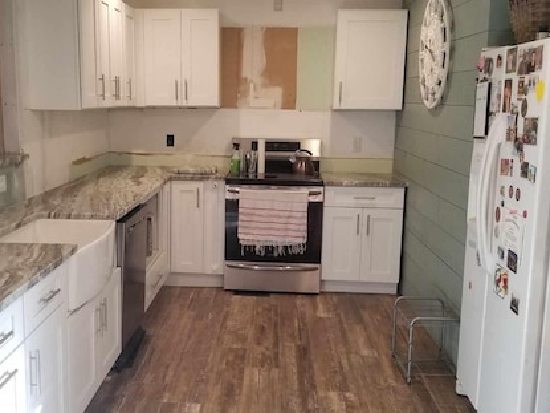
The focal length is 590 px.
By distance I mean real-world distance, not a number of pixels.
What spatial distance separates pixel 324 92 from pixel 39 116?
2.41m

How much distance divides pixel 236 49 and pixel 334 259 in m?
1.91

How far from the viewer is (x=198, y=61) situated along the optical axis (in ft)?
15.4

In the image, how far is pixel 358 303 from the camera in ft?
15.0

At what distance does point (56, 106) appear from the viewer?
3401mm

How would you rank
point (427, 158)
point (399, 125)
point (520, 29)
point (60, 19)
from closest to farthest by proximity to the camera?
point (520, 29)
point (60, 19)
point (427, 158)
point (399, 125)

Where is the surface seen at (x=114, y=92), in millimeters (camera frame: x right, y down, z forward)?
(-1099, -781, 4022)

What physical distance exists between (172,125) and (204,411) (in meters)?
2.83

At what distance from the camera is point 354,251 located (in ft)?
15.3

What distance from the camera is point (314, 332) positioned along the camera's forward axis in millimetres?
3969

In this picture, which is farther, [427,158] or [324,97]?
[324,97]

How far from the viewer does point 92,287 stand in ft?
8.41

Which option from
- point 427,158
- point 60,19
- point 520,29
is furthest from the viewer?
point 427,158

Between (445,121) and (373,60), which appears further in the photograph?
(373,60)

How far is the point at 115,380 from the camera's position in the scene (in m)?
3.17

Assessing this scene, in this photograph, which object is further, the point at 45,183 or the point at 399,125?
the point at 399,125

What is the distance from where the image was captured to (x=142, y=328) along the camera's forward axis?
388 centimetres

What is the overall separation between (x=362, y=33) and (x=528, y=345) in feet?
9.91

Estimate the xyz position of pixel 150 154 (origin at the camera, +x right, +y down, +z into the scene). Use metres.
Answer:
(-1.09, -0.45, 5.15)

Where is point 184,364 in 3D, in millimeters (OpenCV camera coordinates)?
(-521, 911, 3411)

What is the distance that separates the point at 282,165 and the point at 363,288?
1.21 meters

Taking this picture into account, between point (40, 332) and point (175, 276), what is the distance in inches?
109

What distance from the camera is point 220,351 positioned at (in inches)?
142
